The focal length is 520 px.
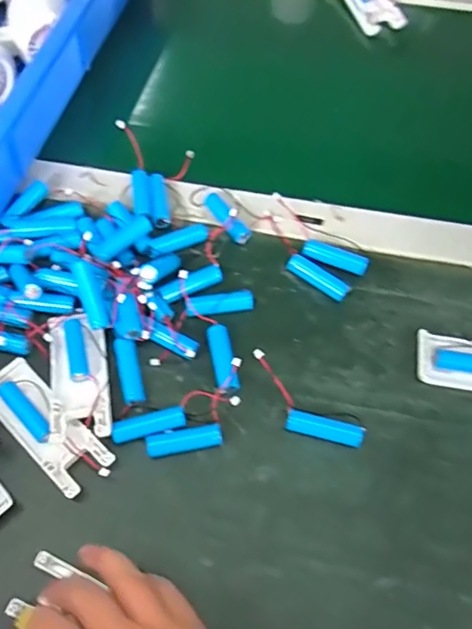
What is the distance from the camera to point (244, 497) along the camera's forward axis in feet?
1.116

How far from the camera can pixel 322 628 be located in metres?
0.293

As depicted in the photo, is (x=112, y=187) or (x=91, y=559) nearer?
(x=91, y=559)

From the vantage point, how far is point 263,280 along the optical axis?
427 millimetres

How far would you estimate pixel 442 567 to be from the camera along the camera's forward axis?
1.043 feet

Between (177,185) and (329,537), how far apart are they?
0.310 m

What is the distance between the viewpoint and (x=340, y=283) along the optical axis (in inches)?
16.50

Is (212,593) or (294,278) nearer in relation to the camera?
(212,593)

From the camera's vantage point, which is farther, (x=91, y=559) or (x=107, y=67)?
(x=107, y=67)

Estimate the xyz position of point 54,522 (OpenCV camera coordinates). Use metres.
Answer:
(-0.118, 0.135, 0.320)

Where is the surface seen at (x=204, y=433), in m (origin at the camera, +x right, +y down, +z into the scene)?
(-0.022, 0.082, 0.350)

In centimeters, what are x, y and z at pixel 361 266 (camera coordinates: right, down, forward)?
(9.8, -3.6, 42.5)

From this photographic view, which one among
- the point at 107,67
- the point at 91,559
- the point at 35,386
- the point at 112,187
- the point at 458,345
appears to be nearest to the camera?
the point at 91,559

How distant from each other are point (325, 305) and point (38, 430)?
0.773ft

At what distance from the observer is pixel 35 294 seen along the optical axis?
0.374 m

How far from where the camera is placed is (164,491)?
0.337 meters

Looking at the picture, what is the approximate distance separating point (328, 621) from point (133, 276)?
0.857ft

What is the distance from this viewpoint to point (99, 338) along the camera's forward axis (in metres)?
0.382

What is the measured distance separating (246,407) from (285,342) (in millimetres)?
62

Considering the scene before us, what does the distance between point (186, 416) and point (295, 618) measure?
145 mm

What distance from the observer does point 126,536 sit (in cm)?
32.3

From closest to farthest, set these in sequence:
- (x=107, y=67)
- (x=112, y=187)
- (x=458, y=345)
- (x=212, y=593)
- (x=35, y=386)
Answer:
(x=212, y=593) → (x=35, y=386) → (x=458, y=345) → (x=112, y=187) → (x=107, y=67)

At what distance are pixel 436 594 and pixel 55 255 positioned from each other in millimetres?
355
